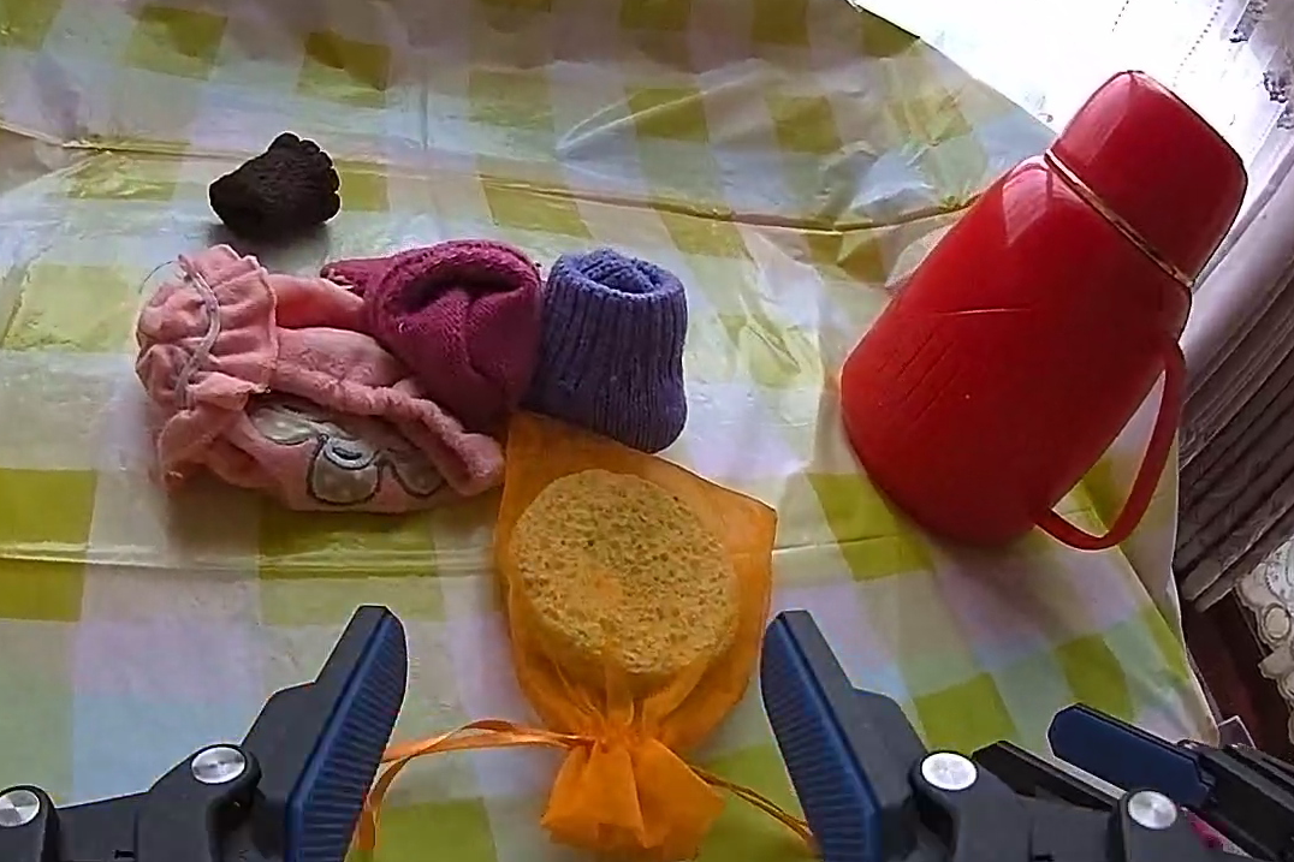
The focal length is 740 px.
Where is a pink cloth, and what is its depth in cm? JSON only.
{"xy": [282, 394], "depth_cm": 22.6}
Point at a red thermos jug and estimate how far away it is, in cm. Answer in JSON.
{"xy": [1027, 310], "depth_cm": 26.5}
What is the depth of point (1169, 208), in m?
0.23
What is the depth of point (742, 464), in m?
0.31
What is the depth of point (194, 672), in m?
0.18
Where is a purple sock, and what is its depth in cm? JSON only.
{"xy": [612, 352], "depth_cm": 25.8}
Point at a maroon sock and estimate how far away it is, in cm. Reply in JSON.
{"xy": [462, 322], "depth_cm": 24.1}
